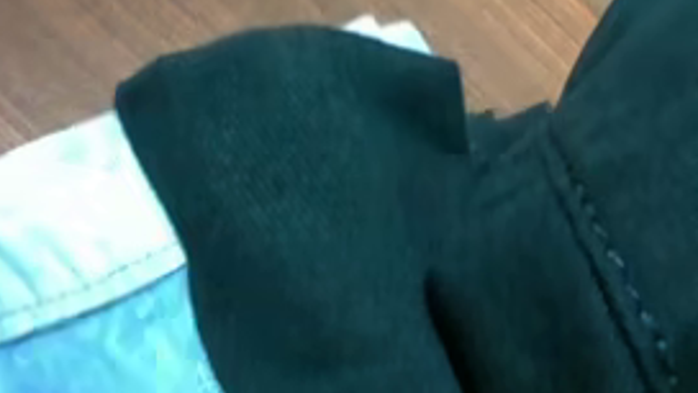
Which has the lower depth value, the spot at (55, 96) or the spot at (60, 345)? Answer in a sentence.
Of the two, the spot at (55, 96) and the spot at (60, 345), the one nearest the camera is the spot at (60, 345).
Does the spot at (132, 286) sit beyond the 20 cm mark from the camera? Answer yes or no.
yes
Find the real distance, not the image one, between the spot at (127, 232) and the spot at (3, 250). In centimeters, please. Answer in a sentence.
The actual distance between the spot at (127, 232) and the spot at (3, 250) is close to 3.5 cm.
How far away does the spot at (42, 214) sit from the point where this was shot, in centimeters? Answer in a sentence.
The spot at (42, 214) appears at a camera distance of 29.2 cm.
